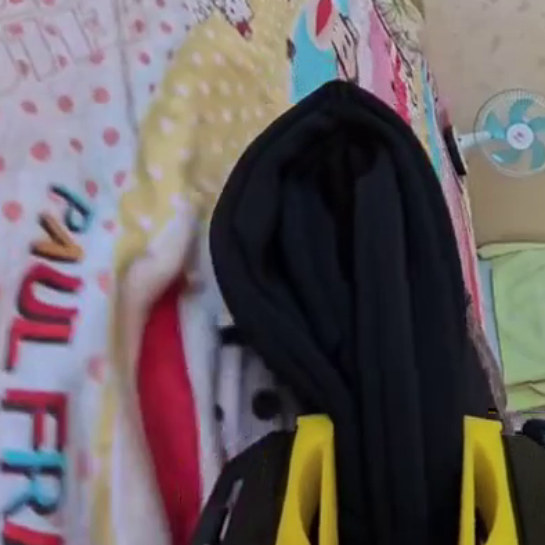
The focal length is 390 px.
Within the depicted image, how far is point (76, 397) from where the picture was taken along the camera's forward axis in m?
0.13

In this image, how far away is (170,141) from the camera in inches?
7.99

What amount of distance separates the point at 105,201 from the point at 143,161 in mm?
32

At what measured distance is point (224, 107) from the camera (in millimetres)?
250

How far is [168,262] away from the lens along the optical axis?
178 mm

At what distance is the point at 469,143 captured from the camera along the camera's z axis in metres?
1.34

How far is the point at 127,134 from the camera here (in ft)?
0.59

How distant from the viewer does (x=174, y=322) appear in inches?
6.73

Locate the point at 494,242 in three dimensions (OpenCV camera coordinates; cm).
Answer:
(119.7, -23.9, 200.7)

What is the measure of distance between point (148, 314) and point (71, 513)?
80 mm

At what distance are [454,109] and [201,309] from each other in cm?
163.0

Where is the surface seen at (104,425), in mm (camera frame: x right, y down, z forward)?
(-62, 47, 130)

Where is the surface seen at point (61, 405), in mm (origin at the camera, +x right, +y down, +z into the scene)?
(-72, 36, 120)

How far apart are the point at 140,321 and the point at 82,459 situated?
0.187 ft

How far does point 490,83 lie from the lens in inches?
52.20

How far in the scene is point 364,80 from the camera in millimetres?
572
